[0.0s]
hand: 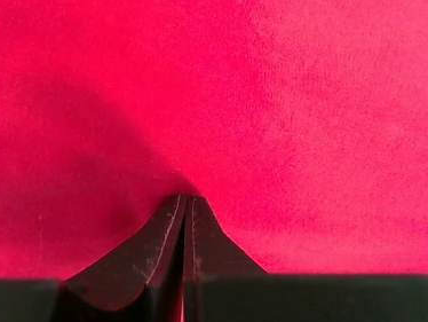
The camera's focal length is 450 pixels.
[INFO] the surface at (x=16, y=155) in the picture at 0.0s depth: 0.118 meters.
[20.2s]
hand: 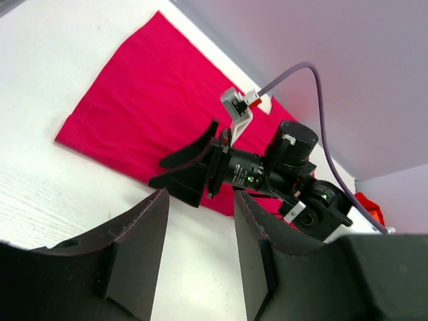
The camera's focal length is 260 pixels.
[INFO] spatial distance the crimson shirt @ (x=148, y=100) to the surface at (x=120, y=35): 0.145 meters.
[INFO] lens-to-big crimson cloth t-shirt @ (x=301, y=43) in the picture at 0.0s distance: 0.137 meters.
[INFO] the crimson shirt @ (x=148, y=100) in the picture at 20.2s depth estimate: 0.504 meters.
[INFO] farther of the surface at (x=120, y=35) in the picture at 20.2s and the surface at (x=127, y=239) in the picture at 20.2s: The surface at (x=120, y=35) in the picture at 20.2s.
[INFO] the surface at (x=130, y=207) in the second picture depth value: 0.415 meters.
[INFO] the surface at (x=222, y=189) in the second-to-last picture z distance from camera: 0.148 meters.
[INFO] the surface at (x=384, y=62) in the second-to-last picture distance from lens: 0.152 meters.
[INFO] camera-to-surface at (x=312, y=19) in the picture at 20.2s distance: 0.645 meters.
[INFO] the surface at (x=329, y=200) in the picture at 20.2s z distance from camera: 0.339 meters.
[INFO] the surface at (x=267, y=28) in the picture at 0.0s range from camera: 0.131 meters.
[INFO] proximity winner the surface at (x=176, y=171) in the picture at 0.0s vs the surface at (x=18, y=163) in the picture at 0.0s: The surface at (x=18, y=163) in the picture at 0.0s.
